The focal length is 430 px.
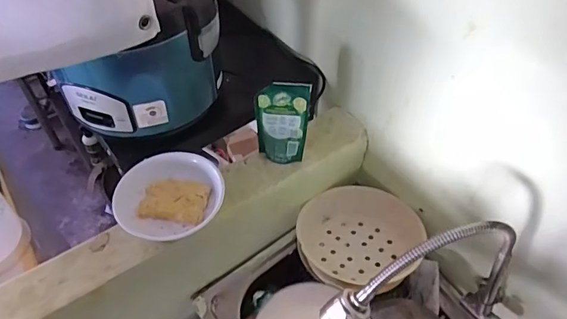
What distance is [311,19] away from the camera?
782mm

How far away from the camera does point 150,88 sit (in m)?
0.683

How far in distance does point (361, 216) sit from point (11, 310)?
59.5 cm

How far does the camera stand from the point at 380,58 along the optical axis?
0.684 metres

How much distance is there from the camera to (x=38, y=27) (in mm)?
383

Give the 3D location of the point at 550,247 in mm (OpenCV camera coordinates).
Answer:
(358, 119, 584)

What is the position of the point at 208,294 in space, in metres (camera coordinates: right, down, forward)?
(-0.138, 0.247, 0.797)

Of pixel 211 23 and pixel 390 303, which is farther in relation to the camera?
pixel 390 303

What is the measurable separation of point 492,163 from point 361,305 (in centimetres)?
27.1

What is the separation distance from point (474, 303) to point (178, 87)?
1.919 ft

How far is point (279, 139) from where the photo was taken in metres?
0.709

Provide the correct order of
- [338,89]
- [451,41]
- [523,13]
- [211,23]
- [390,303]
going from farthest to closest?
[338,89], [390,303], [211,23], [451,41], [523,13]

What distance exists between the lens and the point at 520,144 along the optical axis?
553mm

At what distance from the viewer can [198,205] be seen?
2.079ft

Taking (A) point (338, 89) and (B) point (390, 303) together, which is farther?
(A) point (338, 89)

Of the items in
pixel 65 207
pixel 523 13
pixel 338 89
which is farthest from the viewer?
pixel 65 207

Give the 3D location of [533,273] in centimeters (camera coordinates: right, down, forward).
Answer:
(36.3, 16.6, 63.2)

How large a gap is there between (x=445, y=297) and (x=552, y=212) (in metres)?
0.305

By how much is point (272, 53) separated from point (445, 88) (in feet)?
1.664

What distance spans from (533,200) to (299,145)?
345mm

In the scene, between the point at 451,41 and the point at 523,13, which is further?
the point at 451,41

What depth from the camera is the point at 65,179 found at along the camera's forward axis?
1.912 meters

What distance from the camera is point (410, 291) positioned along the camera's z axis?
799 mm
